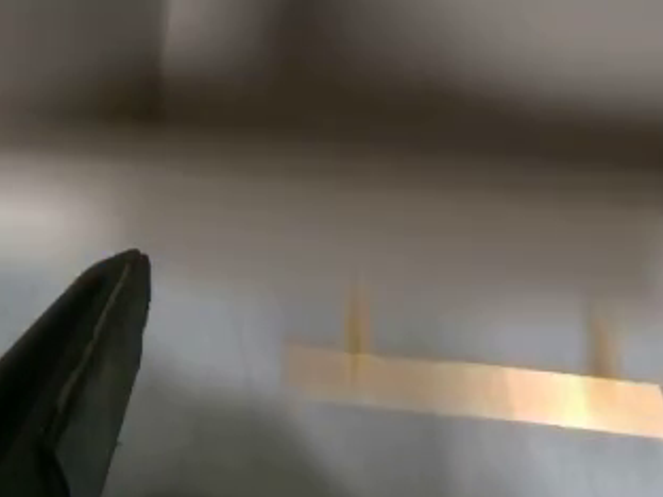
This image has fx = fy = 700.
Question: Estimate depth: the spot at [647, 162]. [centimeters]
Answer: About 32.8 centimeters.

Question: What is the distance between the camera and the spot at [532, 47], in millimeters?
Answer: Roughly 340 millimeters.

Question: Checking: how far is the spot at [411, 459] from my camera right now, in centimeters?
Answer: About 67.4 centimeters from the camera.

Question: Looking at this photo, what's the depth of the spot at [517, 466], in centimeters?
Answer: Somewhere near 65.4 centimeters.

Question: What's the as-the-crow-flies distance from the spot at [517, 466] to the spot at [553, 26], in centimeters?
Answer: ~45.4 centimeters

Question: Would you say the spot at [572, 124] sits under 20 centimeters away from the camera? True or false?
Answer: false

